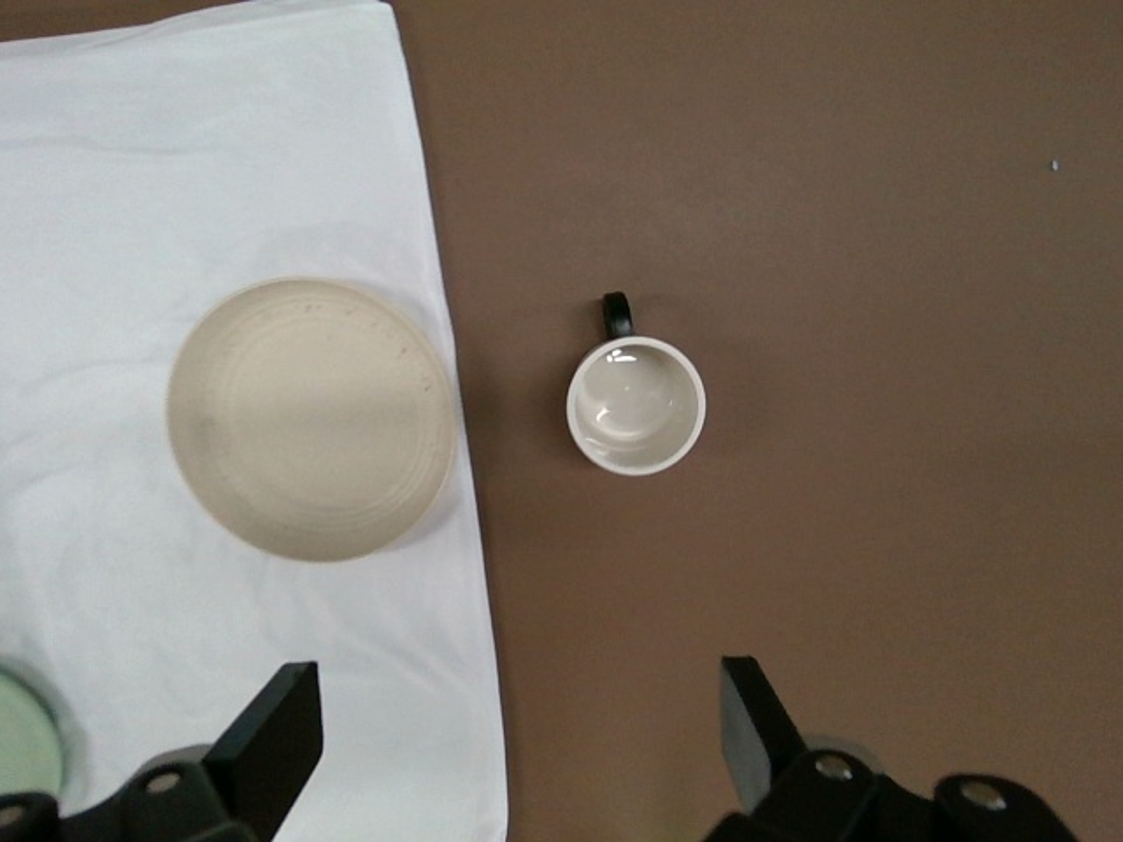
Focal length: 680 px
**need width of the plate at pixel column 313, row 420
Tell me briefly.**
Roughly 22.9 centimeters.

**Estimate the distance from the camera to the plate at pixel column 313, row 420. Tell me briefly.**
I'd estimate 54.6 centimeters.

**Find the distance between the plate at pixel column 313, row 420 and the mug at pixel column 637, row 395. Tell me briefly.**
About 26.2 centimeters apart.

